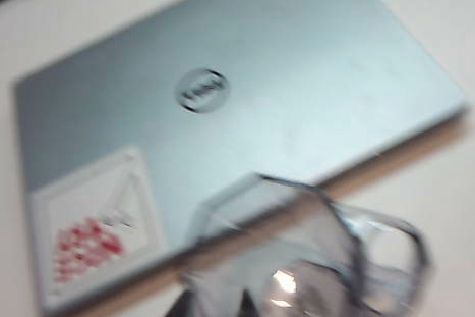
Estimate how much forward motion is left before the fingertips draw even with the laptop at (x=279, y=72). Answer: around 26.8cm
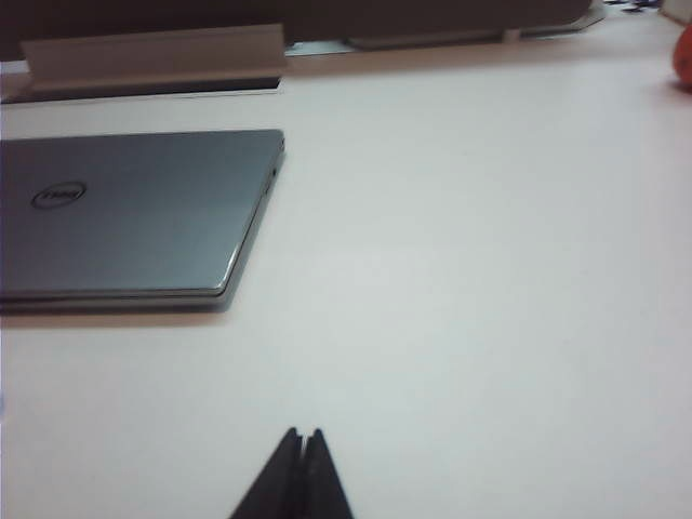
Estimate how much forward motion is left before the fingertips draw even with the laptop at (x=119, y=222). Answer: around 25.0cm
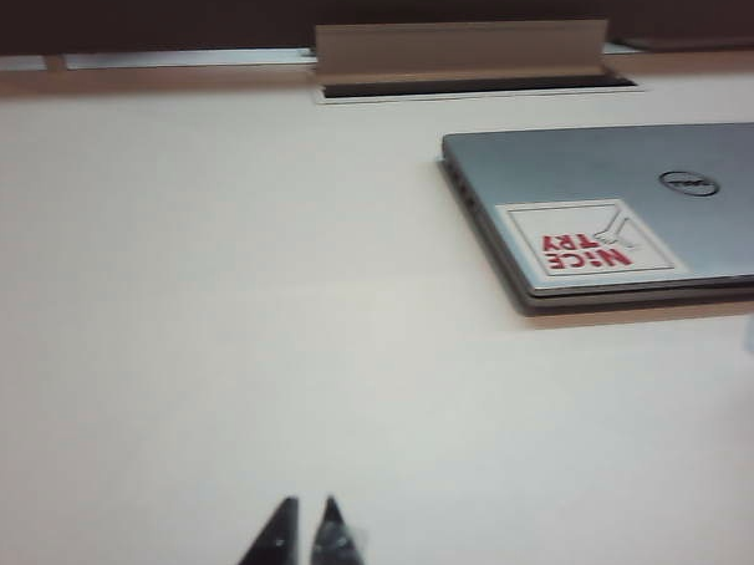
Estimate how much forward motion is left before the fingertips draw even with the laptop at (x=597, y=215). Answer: around 29.6cm
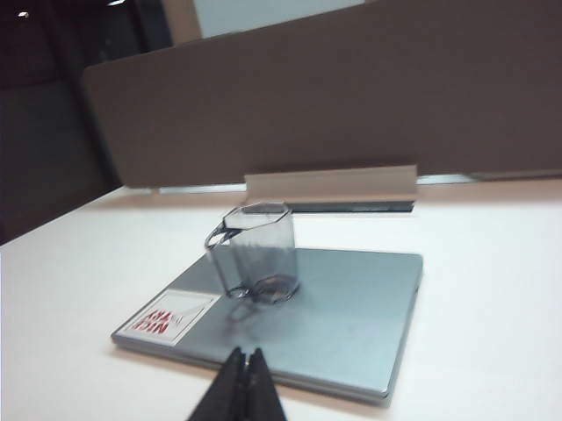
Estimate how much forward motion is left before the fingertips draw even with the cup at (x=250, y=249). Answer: around 28.6cm
